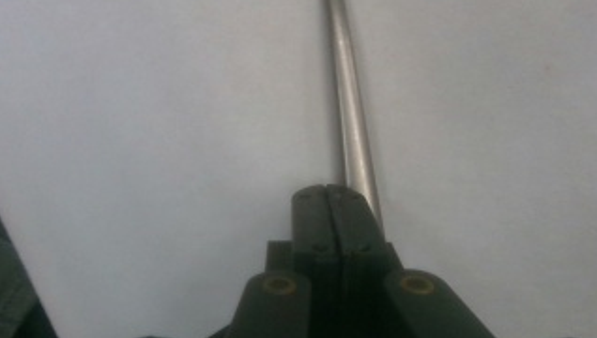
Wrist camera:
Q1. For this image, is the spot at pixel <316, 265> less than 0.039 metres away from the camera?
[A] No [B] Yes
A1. A

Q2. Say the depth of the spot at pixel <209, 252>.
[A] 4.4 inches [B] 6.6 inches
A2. A

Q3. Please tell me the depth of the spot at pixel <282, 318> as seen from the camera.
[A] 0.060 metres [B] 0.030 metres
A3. A

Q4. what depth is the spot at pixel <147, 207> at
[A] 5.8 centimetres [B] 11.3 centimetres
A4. B

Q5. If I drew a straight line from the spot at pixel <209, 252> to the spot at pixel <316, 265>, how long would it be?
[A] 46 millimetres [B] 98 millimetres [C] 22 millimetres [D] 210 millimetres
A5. A

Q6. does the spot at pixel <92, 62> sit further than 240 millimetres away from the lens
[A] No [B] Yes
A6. A

